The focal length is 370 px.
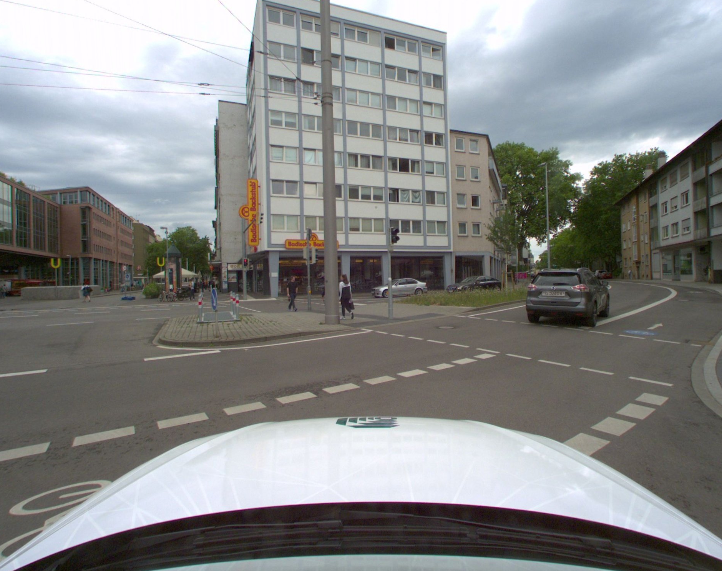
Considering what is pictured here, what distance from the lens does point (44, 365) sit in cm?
724

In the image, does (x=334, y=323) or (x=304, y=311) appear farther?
(x=304, y=311)

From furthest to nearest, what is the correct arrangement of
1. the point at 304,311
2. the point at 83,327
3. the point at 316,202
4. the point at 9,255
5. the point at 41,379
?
the point at 9,255, the point at 316,202, the point at 304,311, the point at 83,327, the point at 41,379

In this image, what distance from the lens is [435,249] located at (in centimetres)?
3540

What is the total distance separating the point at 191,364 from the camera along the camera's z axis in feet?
23.0

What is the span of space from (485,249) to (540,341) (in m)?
30.9

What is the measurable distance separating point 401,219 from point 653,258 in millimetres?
36989

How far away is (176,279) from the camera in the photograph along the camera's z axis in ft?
119

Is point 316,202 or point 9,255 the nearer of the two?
point 316,202

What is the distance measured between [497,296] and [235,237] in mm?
32036

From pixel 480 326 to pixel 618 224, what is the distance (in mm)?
78819

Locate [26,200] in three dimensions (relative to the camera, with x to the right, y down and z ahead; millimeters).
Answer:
(-54732, -13769, 60687)

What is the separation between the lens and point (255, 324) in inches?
490

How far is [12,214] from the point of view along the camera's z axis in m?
56.0

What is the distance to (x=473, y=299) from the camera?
17737 mm

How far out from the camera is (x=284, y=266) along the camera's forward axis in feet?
113

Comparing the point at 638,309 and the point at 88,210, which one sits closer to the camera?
the point at 638,309

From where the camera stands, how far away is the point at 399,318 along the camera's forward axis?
1370 centimetres

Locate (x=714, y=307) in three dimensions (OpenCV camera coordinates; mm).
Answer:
(14525, 879, 15320)

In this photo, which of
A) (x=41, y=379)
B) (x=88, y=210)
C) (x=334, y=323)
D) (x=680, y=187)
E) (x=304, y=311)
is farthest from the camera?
(x=88, y=210)

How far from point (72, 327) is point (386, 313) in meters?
11.8

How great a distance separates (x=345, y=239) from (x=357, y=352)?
25070mm

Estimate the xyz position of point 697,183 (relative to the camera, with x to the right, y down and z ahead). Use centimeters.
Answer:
(3239, -967, 3556)
